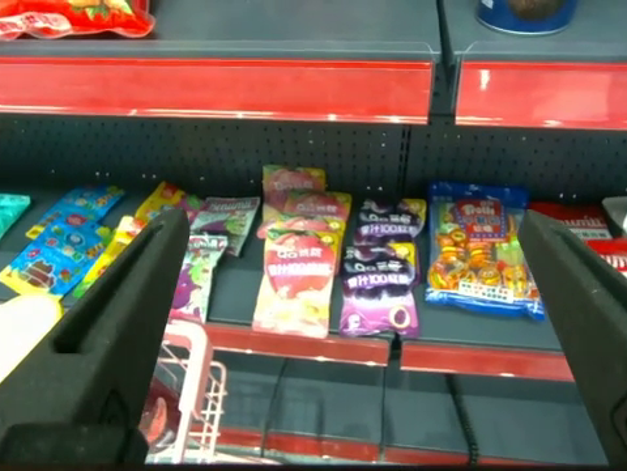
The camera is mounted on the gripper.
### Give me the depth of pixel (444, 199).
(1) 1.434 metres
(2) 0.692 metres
2

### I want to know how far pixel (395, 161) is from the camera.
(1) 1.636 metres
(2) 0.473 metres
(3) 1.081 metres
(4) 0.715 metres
4

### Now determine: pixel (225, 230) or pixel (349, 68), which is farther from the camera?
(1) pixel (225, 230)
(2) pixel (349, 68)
1

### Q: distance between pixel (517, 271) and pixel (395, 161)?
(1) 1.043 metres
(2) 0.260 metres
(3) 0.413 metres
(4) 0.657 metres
2

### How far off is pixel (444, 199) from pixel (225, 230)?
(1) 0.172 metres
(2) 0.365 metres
2

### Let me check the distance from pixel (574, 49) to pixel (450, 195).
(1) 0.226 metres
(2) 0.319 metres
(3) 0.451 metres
3

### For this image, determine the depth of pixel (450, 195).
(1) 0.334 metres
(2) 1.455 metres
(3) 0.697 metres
3

